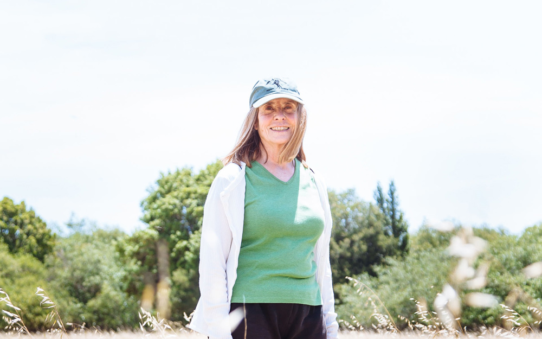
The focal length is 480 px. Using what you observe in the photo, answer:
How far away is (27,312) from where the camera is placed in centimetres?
2316

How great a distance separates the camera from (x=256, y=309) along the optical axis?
2.47 meters

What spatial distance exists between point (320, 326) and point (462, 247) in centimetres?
87

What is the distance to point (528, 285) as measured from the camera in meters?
16.1

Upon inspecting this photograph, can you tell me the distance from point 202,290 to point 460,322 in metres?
16.8

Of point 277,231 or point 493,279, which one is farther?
point 493,279

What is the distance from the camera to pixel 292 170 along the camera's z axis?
9.41 feet

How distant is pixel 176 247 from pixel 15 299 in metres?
8.17

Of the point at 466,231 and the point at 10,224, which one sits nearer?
the point at 466,231

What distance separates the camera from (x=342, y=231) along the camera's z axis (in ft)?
87.1

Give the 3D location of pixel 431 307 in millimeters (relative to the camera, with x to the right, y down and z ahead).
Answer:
(5969, 5114, 17969)

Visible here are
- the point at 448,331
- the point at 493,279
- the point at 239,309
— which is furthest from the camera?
the point at 493,279

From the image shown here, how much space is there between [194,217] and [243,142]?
21.8 meters

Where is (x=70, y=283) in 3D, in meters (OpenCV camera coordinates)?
(-11.92, 6.79, 28.72)

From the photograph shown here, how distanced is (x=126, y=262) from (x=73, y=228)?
24.3m

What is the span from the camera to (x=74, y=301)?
92.3 feet

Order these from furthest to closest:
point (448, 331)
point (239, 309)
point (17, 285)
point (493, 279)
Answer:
point (17, 285) → point (493, 279) → point (448, 331) → point (239, 309)

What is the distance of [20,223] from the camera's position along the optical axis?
2883cm

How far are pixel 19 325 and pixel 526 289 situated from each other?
636 inches

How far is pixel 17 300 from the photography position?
76.6 feet

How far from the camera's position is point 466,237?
9.23 feet

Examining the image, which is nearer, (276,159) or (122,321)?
(276,159)

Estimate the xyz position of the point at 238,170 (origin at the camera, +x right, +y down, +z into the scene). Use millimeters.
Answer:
(-182, 6, 2688)
